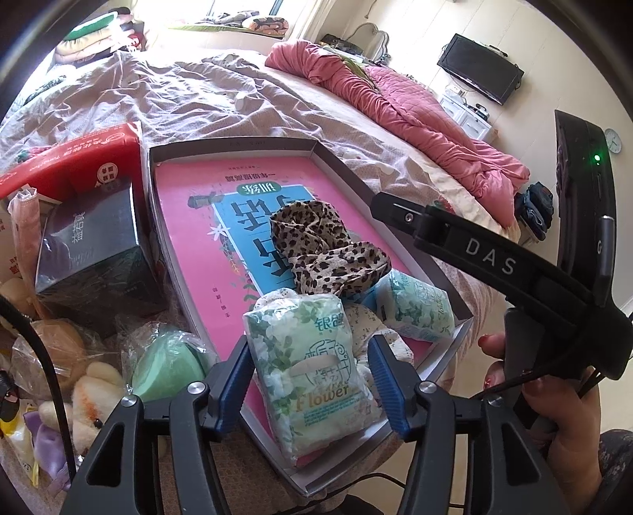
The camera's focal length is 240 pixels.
Operator: Depth comparison between point <289, 107> and the shallow dark-rimmed box tray @ <336, 166>: which is farther?
Robot: point <289, 107>
Operator: Where in the image do you see a white lacy cloth, and how far from the camera (in millimeters)?
Robot: <367, 324>, 161 millimetres
